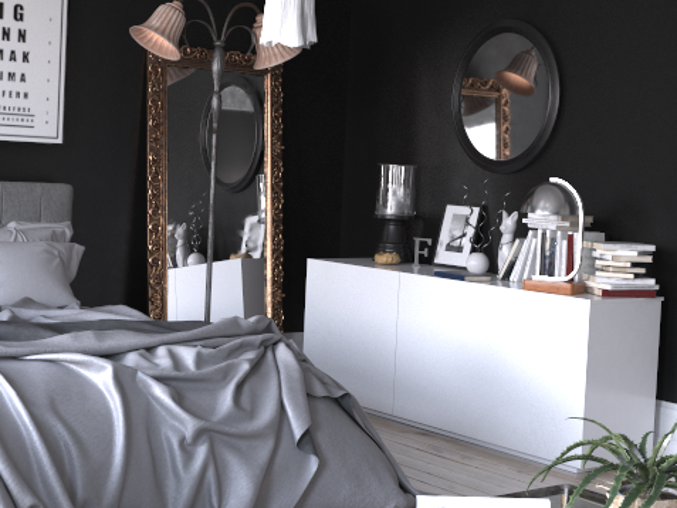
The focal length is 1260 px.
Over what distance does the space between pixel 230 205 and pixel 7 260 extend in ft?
6.01

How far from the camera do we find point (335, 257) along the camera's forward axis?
8836 mm

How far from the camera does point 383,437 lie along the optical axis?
6.94 metres

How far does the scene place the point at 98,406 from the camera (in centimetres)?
483

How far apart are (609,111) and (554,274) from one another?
962 millimetres

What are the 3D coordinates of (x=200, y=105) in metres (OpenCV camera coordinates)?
(-0.87, -0.94, 8.02)

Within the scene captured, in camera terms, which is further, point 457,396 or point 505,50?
point 505,50

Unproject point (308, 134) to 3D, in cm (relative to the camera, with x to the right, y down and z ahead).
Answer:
(-20, -82, 861)

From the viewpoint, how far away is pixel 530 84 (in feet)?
24.0

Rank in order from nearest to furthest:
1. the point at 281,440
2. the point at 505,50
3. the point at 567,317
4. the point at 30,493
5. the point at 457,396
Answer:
the point at 30,493
the point at 281,440
the point at 567,317
the point at 457,396
the point at 505,50

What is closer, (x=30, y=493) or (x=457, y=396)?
(x=30, y=493)

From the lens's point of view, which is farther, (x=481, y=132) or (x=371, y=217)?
(x=371, y=217)

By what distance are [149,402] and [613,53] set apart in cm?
337

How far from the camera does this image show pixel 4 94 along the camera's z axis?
7.27m

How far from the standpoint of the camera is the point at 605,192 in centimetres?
689

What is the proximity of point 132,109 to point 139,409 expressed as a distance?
329 cm

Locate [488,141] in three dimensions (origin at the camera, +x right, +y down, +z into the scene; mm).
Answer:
(914, -685, 7587)

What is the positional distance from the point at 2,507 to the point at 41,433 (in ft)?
1.22

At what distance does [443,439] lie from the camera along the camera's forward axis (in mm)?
6963

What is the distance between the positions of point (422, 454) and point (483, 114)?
7.27ft

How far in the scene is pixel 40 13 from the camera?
7.35 metres

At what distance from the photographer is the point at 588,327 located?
241 inches

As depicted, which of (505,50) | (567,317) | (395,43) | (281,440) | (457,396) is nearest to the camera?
(281,440)
